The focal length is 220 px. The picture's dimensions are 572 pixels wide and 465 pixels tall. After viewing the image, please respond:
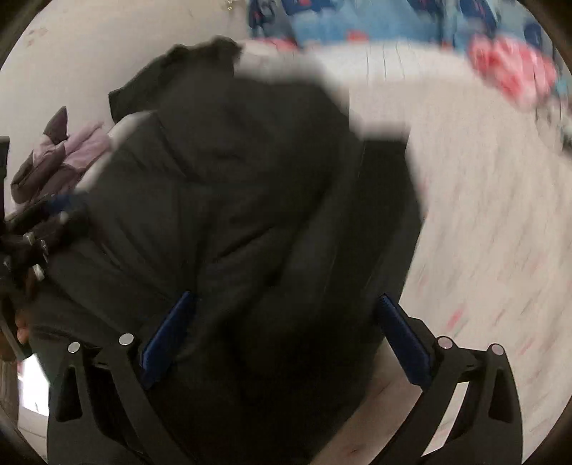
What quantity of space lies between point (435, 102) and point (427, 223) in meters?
0.287

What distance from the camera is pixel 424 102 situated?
27.5cm

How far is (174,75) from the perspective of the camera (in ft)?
1.705

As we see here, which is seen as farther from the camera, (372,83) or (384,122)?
(372,83)

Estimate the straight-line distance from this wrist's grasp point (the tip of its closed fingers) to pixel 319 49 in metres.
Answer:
0.854

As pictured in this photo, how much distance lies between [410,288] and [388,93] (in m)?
0.383

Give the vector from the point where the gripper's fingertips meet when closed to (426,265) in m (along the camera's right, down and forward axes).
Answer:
(0.103, -0.013, 0.007)

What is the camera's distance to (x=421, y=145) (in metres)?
0.213

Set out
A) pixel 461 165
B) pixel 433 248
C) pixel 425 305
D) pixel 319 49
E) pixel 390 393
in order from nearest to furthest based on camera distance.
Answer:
pixel 390 393, pixel 425 305, pixel 433 248, pixel 461 165, pixel 319 49

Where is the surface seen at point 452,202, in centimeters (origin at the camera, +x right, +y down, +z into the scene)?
(15.4, -2.7, 15.8)

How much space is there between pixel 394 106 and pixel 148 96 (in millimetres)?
738

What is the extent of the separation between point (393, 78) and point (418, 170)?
0.371 meters

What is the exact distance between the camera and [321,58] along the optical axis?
21.40 inches

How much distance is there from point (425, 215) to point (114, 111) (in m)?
1.004

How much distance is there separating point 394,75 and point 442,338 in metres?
0.579

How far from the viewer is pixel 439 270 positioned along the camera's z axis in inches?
5.12

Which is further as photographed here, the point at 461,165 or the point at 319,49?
the point at 319,49

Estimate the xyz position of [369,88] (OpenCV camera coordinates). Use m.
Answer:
(0.178, -0.302, 0.364)

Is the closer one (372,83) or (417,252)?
(417,252)

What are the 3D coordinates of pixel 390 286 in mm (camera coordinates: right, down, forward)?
(68, 35, 127)

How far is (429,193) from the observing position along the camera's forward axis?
0.172 meters

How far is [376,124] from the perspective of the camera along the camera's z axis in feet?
0.871

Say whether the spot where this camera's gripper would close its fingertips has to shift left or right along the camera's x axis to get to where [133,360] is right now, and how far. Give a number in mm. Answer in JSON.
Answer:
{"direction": "left", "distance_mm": 51}

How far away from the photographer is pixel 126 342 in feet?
0.181

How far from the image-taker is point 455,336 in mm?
98

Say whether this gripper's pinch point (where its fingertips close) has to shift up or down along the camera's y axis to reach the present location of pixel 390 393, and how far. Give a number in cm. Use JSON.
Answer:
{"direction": "down", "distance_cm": 5.7}

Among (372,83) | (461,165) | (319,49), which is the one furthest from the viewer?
(319,49)
